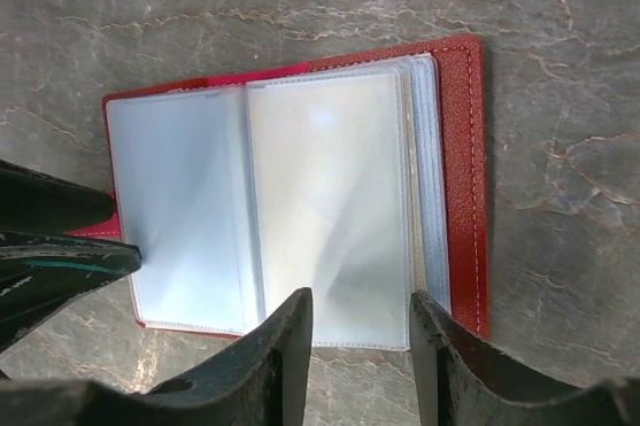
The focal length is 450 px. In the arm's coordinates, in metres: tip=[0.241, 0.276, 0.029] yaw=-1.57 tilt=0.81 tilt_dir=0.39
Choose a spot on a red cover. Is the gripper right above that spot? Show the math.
Red cover: pixel (457, 55)
Going straight down, the gripper lands at: (370, 292)
Error right in the picture ≈ 0.029 m
Error up in the picture ≈ 0.078 m
Picture right, in the arm's axes = (cos(yaw), sin(yaw)) = (cos(-1.57), sin(-1.57)) = (0.001, -1.000)
Picture up, in the arm's axes = (-sin(yaw), cos(yaw)) = (1.000, 0.001)
Move = error right × picture right + error up × picture up = 0.029 × (0.001, -1.000) + 0.078 × (1.000, 0.001) = (0.078, -0.029) m
Target = tip + move = (0.241, 0.276) + (0.078, -0.029) = (0.319, 0.247) m
Distance to move = √(0.078² + (-0.029)²) = 0.083 m
Lined up (within 0.02 m)? 0.083 ≥ 0.02, so no
